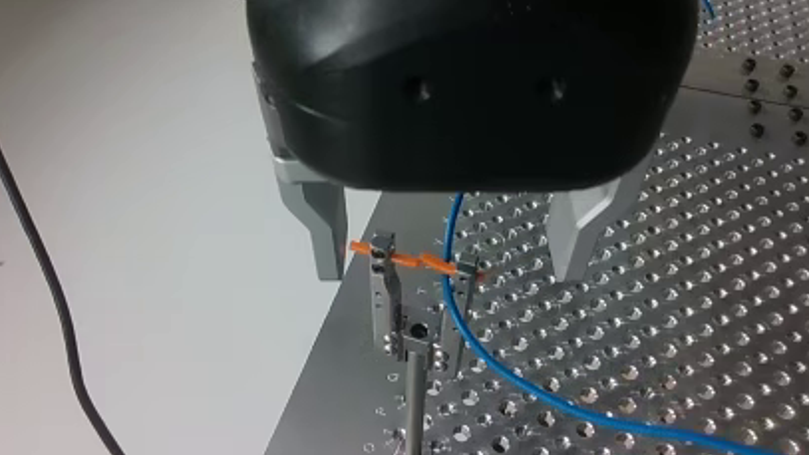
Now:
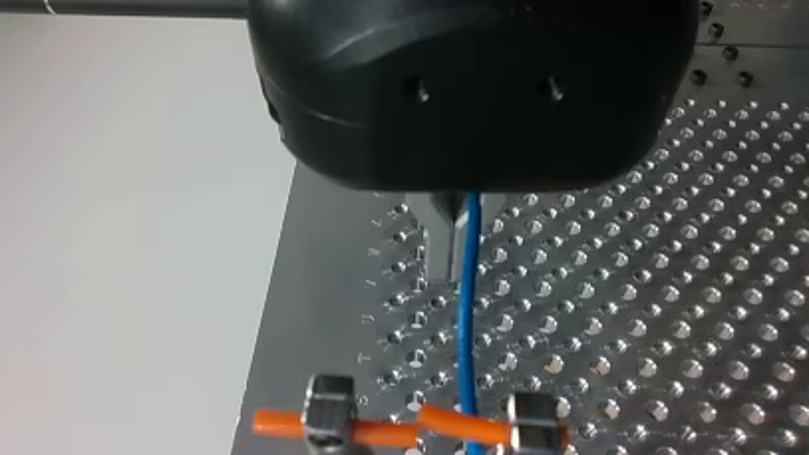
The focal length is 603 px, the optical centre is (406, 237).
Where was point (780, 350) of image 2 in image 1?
[746, 354]
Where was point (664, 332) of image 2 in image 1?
[655, 322]
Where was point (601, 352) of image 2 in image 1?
[599, 325]
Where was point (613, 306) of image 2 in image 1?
[620, 296]
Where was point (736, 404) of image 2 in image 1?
[694, 383]
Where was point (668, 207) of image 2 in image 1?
[692, 231]
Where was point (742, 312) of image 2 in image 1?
[725, 321]
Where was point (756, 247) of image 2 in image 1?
[757, 275]
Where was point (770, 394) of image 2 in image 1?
[725, 383]
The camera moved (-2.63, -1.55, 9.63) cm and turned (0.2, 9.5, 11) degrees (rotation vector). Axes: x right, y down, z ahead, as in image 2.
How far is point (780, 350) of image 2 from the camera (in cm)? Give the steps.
In image 1: (746, 354)
Lens distortion: small
Without the rotation = (746, 354) rotated by (-0.2, -9.5, -11) degrees = (640, 294)
Disparity in x = 640 − 780 = -140 px
Pixels from centre = 640 − 406 = 234 px
Depth = (focal length × move right − pixels from centre × move ahead) / disparity = (603 × (-2.63) − 234 × 9.63) / (-140) = (-1585.89 − 2253.42) / (-140) = -3839.31 / (-140) = 27.4 cm
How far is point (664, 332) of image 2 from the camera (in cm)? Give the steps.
In image 1: (655, 322)
Lens distortion: small
Without the rotation = (655, 322) rotated by (-0.2, -9.5, -11) degrees = (556, 282)
Disparity in x = 556 − 664 = -108 px
Pixels from centre = 556 − 406 = 150 px
Depth = (focal length × move right − pixels from centre × move ahead) / disparity = (603 × (-2.63) − 150 × 9.63) / (-108) = (-1585.89 − 1444.5) / (-108) = -3030.39 / (-108) = 28.1 cm
